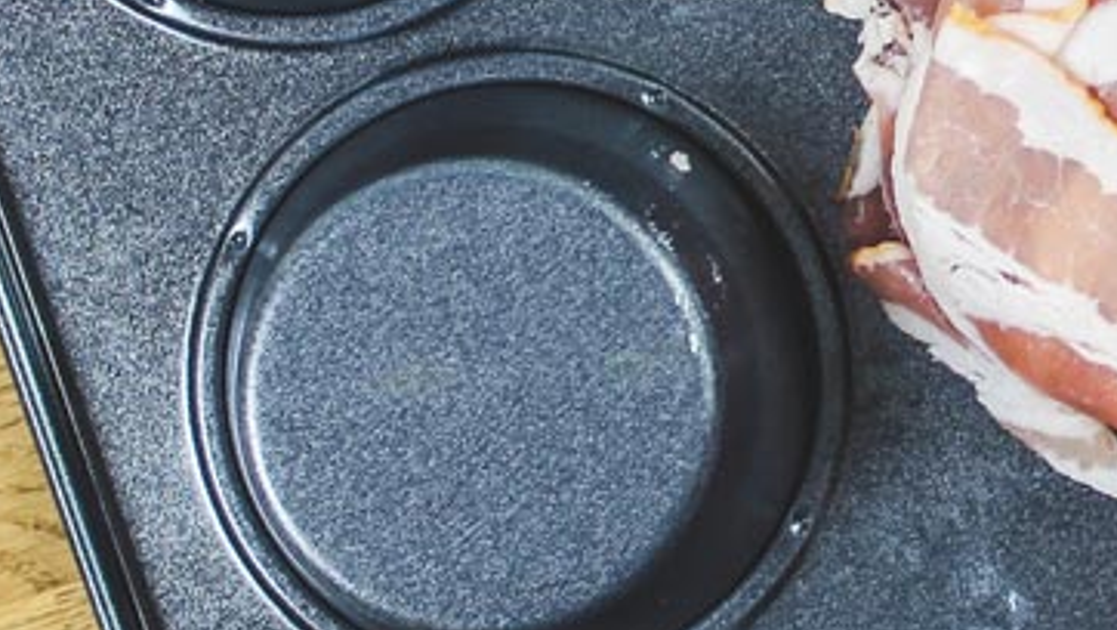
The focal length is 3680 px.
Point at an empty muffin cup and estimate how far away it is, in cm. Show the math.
Location: (516, 378)
Opposite edges: (220, 254), (819, 501)
Span in pixels = sqrt((819 - 220)^2 + (501 - 254)^2) = 648 px
Real span: about 7.1 cm
Distance = focal length * real span / span in pixels = 3680 * 7.1 / 648 = 40.3 cm
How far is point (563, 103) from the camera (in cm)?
41.5
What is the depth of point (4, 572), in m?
0.430
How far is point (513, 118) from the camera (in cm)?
41.4
